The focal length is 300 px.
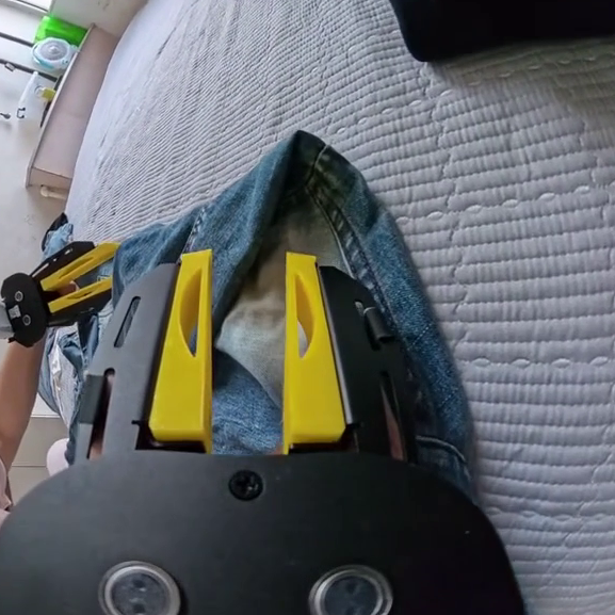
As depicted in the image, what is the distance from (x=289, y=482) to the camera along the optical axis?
0.051m

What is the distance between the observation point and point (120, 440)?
5.5 centimetres

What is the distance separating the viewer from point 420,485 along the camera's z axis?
5.4cm

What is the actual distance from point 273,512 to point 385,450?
0.029m

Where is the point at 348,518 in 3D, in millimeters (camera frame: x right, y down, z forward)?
(9, 38, 47)

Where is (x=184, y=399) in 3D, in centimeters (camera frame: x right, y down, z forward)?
(-2.8, 2.2, 6.6)

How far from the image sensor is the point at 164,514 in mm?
42

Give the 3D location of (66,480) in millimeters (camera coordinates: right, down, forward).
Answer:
(-44, 37, 41)

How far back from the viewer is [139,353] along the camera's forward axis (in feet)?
0.232

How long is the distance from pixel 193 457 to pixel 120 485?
0.015m

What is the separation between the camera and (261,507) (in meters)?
0.047

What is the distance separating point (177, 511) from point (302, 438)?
3.1cm

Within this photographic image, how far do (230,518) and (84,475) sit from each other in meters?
0.029

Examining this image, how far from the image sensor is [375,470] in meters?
0.055

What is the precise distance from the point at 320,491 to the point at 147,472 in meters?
0.031

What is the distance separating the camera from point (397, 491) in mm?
52

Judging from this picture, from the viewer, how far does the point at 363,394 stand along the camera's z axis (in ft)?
0.243
